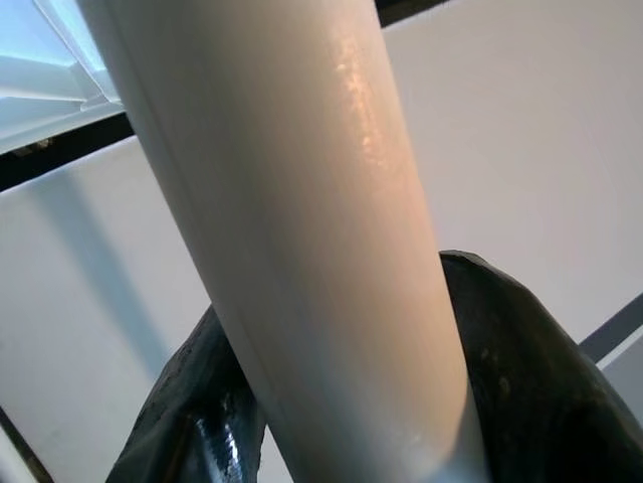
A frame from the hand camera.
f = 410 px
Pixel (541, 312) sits 2.5 inches from the camera.
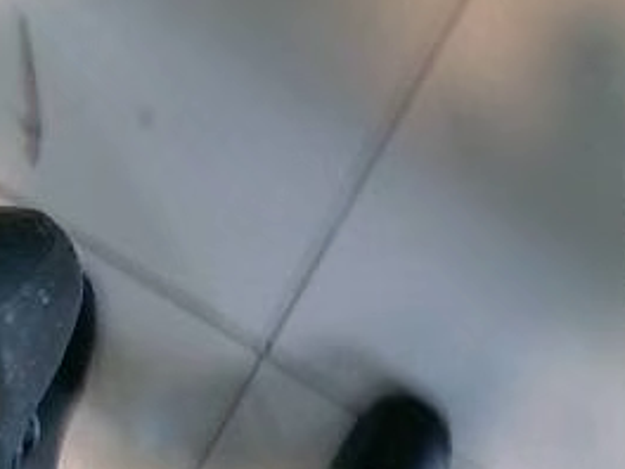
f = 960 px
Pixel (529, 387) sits 24.0 inches from the camera.
